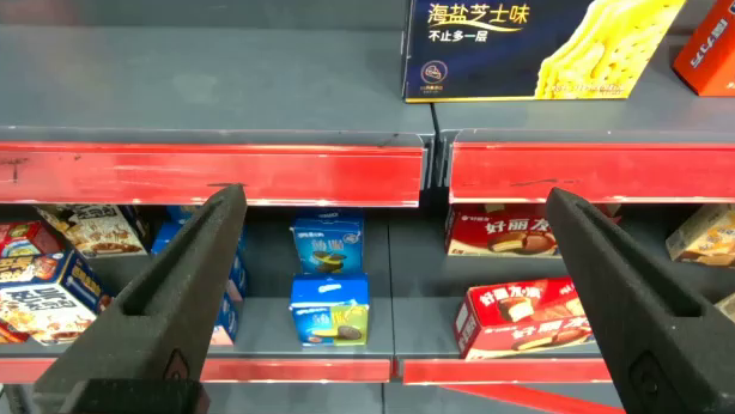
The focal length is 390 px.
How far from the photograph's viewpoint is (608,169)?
0.829 feet

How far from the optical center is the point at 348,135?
25.1 cm

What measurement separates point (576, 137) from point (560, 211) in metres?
0.156

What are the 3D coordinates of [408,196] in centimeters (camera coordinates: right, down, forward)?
(2.7, -0.7, 26.7)

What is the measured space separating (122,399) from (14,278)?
54.7 centimetres

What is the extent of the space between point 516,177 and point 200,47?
263 mm

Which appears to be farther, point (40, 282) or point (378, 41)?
point (40, 282)

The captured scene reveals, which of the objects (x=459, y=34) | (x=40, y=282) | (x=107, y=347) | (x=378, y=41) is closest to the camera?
(x=107, y=347)

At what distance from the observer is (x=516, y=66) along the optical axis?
248 millimetres

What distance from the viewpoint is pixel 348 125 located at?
255 millimetres

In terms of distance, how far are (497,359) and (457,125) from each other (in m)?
0.422

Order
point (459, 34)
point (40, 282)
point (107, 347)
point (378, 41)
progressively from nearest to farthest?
point (107, 347), point (459, 34), point (378, 41), point (40, 282)

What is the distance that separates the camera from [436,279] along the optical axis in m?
0.643

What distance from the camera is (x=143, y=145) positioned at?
0.250 m

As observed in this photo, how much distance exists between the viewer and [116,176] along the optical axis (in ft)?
0.849

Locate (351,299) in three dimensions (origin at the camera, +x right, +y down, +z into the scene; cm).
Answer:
(-2.0, 11.3, 48.2)

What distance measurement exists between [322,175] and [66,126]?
0.166 meters

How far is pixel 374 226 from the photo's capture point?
0.703 m

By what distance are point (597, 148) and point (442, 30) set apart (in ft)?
0.395

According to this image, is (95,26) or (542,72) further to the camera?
(95,26)

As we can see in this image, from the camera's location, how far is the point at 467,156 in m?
0.250

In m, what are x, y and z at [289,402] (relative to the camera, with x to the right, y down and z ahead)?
(-0.132, 0.328, 0.661)
